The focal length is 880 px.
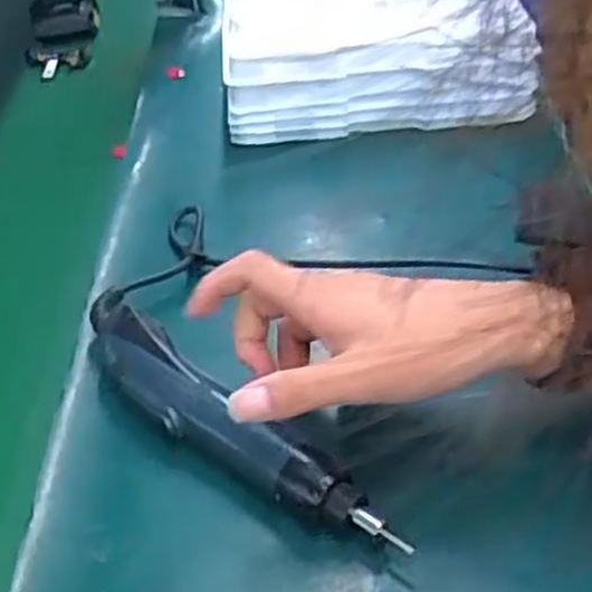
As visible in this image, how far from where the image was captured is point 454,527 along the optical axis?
0.444 meters

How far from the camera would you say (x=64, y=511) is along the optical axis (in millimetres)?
459

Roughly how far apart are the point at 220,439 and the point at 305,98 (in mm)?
321

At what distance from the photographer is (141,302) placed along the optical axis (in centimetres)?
56.9

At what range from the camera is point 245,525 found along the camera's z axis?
0.454 m

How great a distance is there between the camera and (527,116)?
702 millimetres

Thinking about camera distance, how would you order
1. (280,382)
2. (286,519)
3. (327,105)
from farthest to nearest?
(327,105) > (286,519) > (280,382)

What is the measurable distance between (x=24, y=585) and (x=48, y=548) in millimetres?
22

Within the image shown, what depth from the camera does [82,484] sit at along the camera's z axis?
468mm

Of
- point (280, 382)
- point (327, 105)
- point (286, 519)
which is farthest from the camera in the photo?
point (327, 105)

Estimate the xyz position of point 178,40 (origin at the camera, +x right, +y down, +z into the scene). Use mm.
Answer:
(-116, -251, 860)

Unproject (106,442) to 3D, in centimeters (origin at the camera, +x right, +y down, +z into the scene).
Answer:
(-10.4, 8.1, 48.4)

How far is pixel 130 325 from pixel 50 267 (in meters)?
0.175

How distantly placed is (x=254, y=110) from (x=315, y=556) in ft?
1.231

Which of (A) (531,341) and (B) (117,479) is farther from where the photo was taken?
(B) (117,479)

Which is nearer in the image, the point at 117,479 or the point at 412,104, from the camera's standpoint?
the point at 117,479

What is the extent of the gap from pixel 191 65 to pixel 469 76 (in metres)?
0.276

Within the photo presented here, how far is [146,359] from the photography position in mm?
491

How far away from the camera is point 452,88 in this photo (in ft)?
2.274

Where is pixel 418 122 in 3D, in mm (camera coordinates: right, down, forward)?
(97, -138, 701)

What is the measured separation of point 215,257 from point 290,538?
0.716 feet

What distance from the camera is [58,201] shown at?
72.8 cm

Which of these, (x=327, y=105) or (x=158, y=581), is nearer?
(x=158, y=581)
